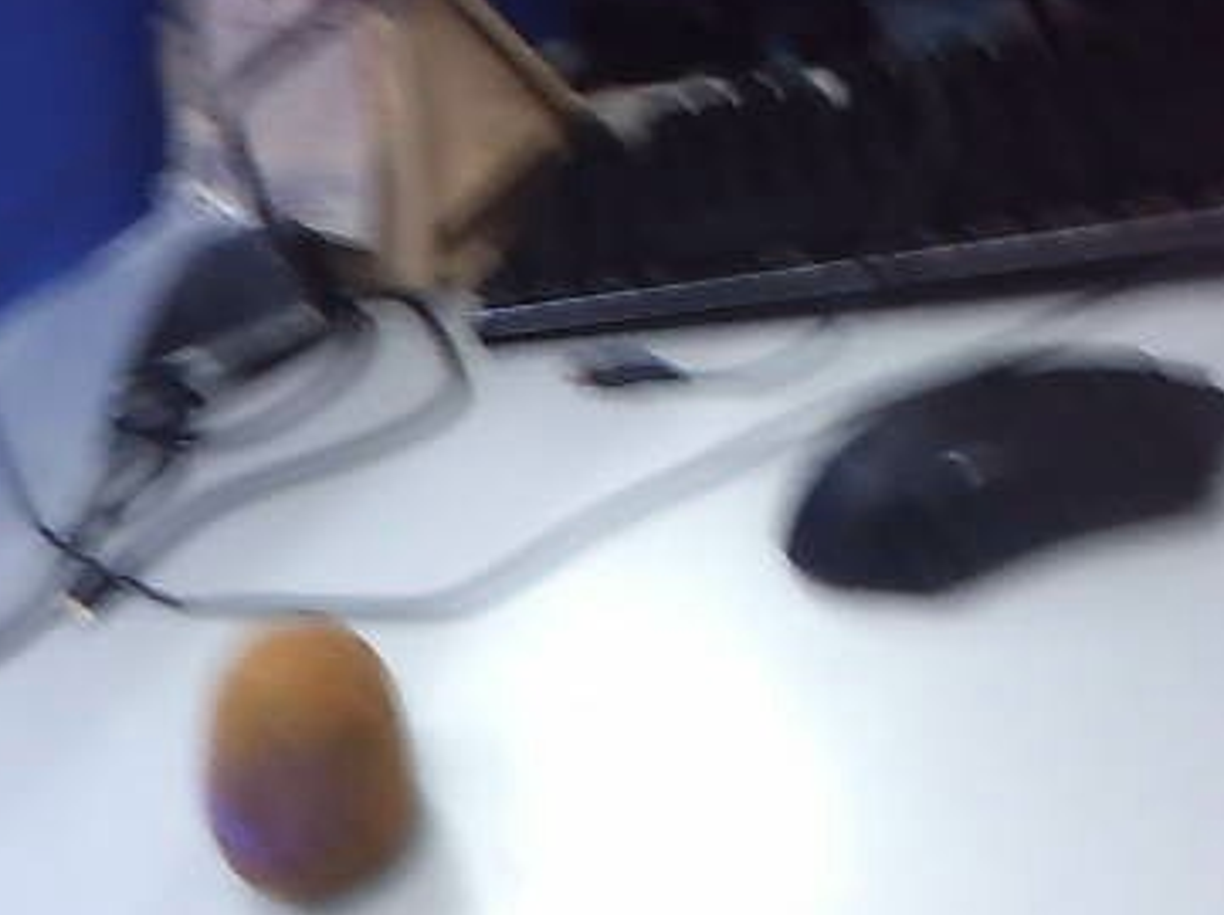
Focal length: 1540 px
how wide would u say the kiwi is
Answer:
about 5.0 cm
What's the range from the camera to the kiwi?
Answer:
about 34.8 cm
